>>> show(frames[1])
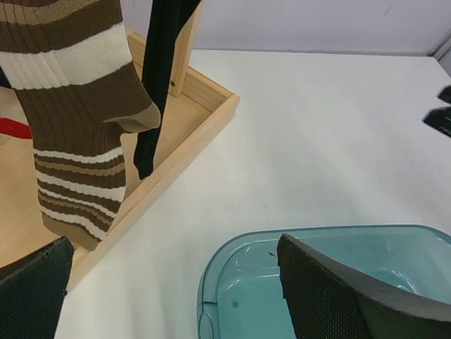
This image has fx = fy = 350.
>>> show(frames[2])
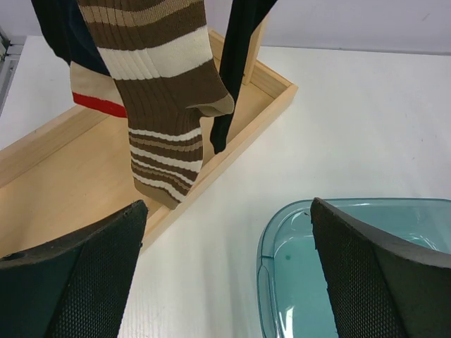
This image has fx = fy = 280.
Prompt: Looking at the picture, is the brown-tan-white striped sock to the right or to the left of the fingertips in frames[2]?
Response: left

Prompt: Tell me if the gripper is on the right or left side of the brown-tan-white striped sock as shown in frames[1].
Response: right

